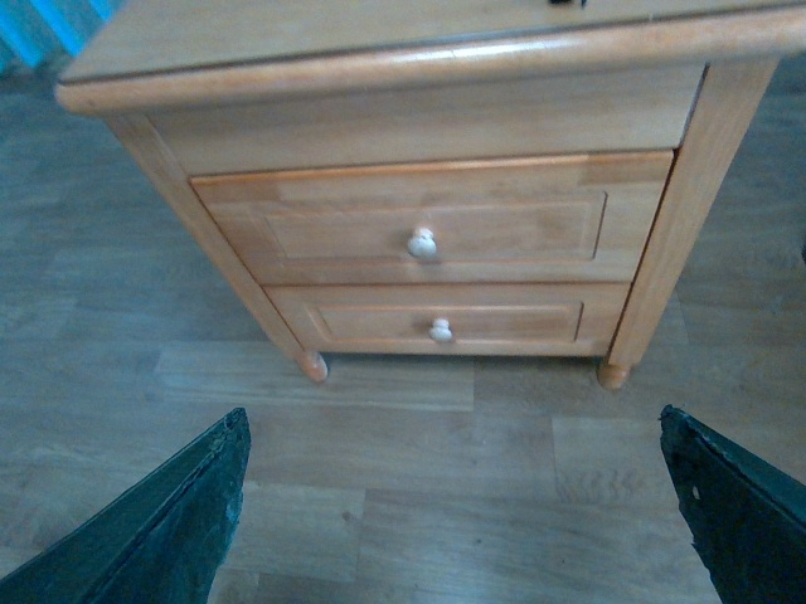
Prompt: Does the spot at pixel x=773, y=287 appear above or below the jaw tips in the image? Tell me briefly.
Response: The spot at pixel x=773, y=287 appears above the jaw tips in the image.

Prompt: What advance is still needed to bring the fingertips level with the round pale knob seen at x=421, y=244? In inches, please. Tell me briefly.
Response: About 12.1 inches.

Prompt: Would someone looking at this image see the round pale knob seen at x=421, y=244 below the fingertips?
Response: No.

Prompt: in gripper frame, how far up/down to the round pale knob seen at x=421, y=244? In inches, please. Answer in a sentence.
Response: The gripper should go 3.6 inches down.

